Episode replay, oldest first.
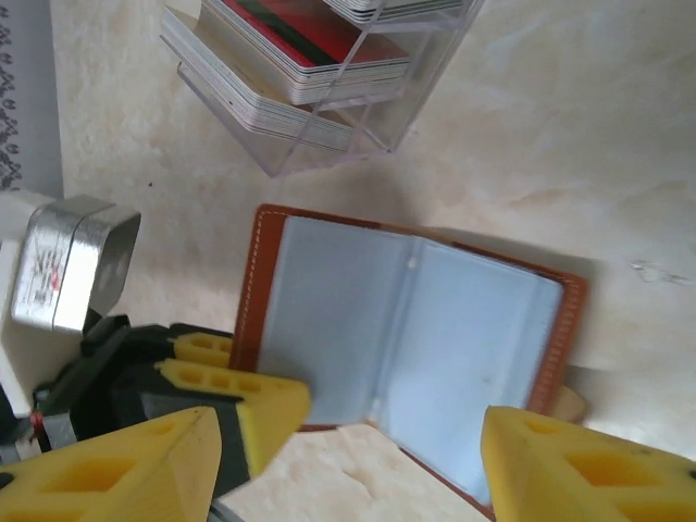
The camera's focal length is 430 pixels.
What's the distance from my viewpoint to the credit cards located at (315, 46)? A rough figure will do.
approximately 7 inches
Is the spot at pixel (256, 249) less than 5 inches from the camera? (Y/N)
N
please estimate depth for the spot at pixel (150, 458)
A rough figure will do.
approximately 3 inches
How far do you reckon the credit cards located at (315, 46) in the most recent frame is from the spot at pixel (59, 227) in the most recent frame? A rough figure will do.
approximately 4 inches
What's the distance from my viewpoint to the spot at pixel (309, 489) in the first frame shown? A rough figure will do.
approximately 11 inches
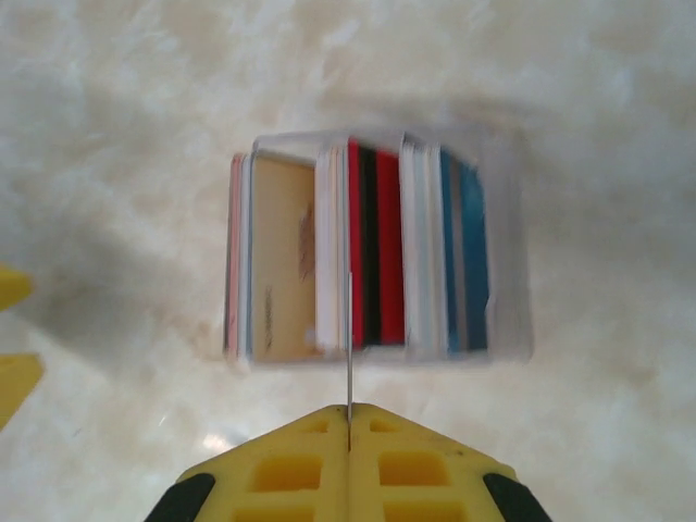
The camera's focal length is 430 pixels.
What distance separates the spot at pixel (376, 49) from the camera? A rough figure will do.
approximately 10 inches
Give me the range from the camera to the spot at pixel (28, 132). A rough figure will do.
approximately 13 inches
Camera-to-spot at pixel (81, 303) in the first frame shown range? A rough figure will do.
approximately 6 inches
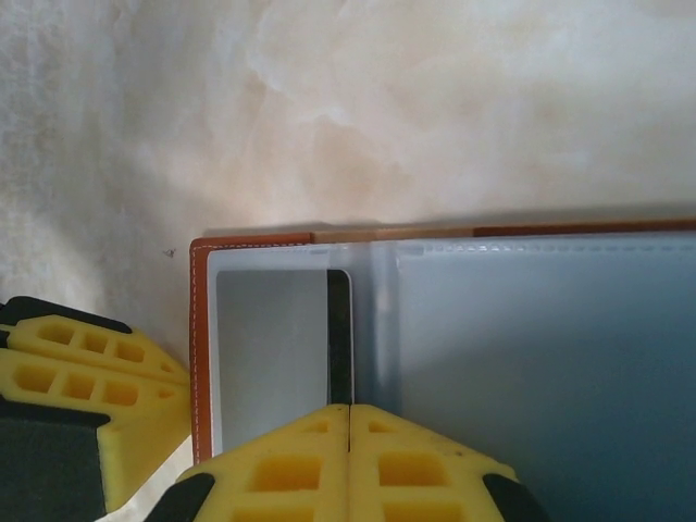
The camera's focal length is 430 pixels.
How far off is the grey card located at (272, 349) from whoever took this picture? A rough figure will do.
approximately 5 inches
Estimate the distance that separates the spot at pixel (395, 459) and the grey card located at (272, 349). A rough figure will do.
approximately 2 inches
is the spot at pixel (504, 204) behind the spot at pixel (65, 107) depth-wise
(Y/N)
N
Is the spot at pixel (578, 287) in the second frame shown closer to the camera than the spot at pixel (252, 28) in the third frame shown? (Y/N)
N
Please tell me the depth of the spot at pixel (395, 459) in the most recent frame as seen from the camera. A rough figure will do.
approximately 3 inches
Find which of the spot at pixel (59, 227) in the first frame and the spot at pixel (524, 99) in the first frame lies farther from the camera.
the spot at pixel (524, 99) in the first frame
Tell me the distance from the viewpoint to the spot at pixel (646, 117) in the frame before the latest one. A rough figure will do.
approximately 8 inches
